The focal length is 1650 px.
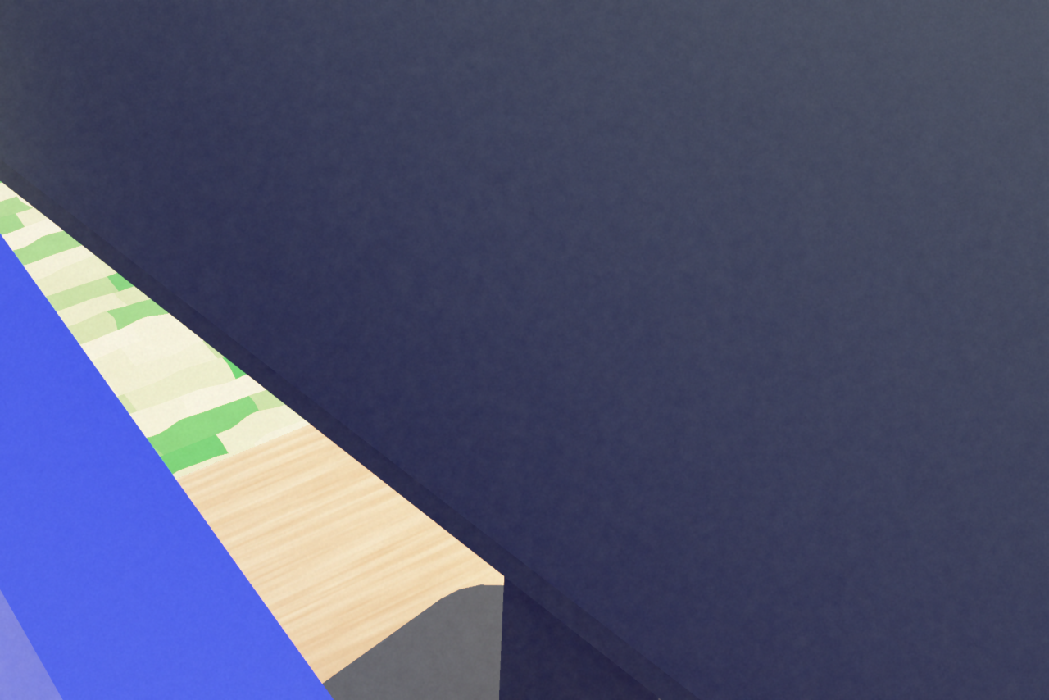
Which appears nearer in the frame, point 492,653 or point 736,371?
point 736,371

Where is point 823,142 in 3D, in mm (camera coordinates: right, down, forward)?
(50, -35, 276)

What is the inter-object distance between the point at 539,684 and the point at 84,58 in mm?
214

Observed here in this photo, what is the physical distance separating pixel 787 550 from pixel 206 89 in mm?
190

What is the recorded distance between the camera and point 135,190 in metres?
0.473

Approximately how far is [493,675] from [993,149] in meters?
0.353

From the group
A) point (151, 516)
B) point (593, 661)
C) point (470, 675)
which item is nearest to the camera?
point (151, 516)

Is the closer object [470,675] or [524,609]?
[524,609]

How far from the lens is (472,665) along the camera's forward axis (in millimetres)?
568

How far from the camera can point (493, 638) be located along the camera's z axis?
57.7cm

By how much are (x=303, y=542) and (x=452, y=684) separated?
9.4 centimetres

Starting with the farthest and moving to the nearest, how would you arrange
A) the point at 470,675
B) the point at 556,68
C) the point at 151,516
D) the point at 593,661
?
the point at 470,675
the point at 593,661
the point at 556,68
the point at 151,516

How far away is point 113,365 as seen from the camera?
206.4 cm

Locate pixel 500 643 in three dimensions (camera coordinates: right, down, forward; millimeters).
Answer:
(-8, 102, 575)

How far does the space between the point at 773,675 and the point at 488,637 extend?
23.4cm

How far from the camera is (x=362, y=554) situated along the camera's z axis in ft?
2.027

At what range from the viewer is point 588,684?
0.434 meters

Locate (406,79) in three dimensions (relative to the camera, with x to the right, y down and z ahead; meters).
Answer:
(-0.025, -0.058, 0.353)

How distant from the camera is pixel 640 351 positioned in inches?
13.28

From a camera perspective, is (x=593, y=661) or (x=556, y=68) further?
(x=593, y=661)

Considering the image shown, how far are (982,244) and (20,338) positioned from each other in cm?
15.2

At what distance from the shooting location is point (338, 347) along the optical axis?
428 mm

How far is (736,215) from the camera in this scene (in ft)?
0.981
